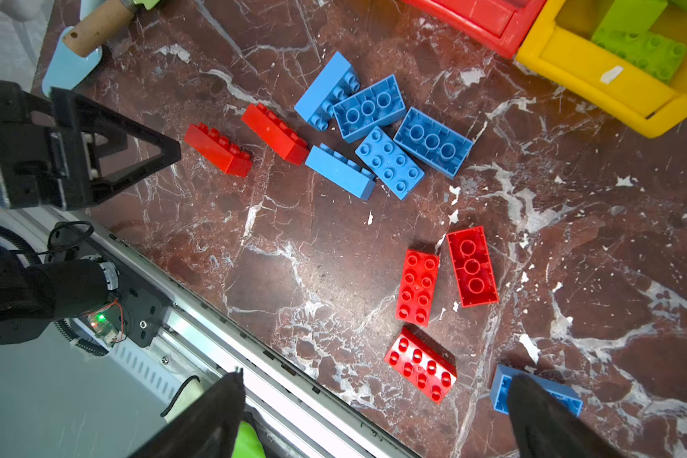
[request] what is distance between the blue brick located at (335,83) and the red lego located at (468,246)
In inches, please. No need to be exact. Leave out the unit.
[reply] 7
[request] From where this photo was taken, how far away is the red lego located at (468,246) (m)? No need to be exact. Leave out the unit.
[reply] 0.25
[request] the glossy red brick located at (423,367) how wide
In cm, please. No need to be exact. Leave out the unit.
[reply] 3
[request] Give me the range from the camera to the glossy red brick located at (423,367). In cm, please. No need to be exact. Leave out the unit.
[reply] 26
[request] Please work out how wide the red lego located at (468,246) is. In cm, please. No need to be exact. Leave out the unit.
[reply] 3
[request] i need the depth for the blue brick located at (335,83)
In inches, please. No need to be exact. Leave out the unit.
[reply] 10
